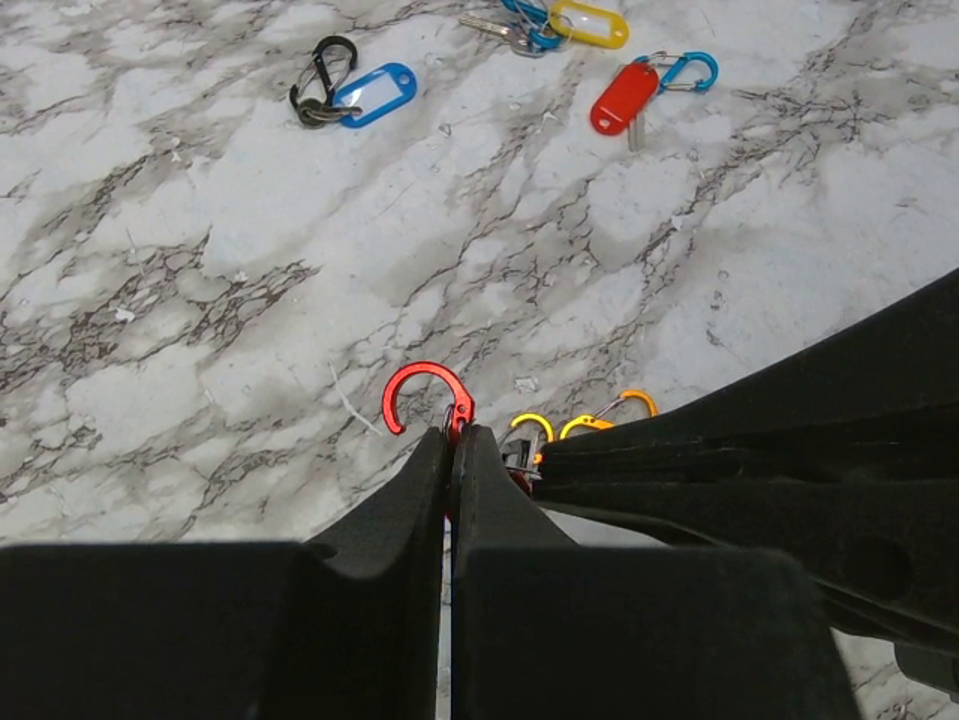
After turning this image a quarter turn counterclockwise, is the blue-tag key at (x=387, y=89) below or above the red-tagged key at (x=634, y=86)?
Below.
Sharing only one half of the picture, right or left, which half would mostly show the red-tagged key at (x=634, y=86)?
Right.
